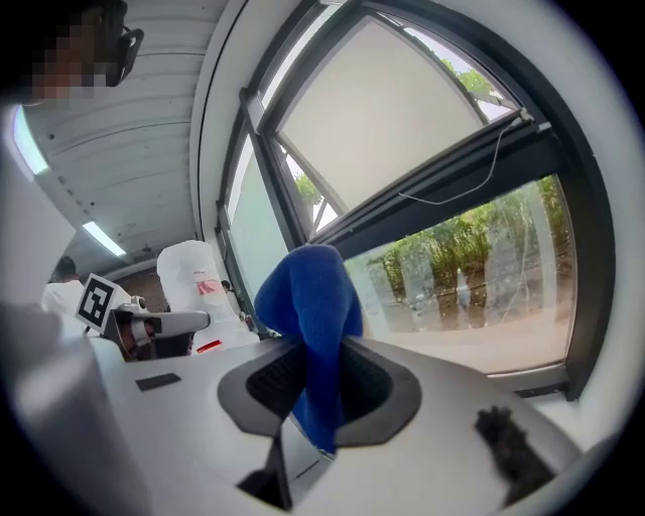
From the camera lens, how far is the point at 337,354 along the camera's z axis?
0.08 metres

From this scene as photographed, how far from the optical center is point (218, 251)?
262.2cm

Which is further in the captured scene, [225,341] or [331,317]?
[225,341]

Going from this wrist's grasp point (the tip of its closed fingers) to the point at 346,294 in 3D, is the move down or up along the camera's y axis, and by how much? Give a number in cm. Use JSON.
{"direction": "up", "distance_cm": 2.9}

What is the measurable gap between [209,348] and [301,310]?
0.67 metres

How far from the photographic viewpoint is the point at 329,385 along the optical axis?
0.267ft

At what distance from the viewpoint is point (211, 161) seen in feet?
4.40

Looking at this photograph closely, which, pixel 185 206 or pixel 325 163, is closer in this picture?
pixel 325 163

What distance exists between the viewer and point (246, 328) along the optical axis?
24.85 inches

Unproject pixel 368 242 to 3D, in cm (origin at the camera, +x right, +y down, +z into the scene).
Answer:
(13.1, -4.9, 44.5)

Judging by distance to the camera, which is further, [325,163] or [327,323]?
[325,163]

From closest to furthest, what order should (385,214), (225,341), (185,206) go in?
(385,214) < (225,341) < (185,206)

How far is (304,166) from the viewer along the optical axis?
777 millimetres

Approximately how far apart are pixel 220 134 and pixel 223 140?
0.09m

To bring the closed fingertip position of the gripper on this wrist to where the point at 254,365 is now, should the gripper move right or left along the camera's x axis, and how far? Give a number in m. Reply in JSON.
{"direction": "left", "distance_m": 0.025}

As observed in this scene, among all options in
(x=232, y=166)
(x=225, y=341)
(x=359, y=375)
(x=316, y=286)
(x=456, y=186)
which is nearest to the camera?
(x=359, y=375)

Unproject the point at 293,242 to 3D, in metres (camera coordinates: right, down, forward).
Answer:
(-0.136, -0.072, 0.661)

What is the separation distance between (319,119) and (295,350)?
35.75 inches

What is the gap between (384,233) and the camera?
401 mm

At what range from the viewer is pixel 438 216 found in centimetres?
29.2

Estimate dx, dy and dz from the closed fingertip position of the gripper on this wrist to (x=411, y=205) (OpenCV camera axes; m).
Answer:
(0.217, -0.182, 0.220)

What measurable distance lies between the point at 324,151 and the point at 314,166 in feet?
0.32

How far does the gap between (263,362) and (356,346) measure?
5.0 centimetres

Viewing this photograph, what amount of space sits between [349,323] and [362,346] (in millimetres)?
26

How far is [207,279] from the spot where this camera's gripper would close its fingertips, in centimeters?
66.2

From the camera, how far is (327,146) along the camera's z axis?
0.65m

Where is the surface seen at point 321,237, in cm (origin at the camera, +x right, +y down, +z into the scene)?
(-1.0, -8.0, 56.3)
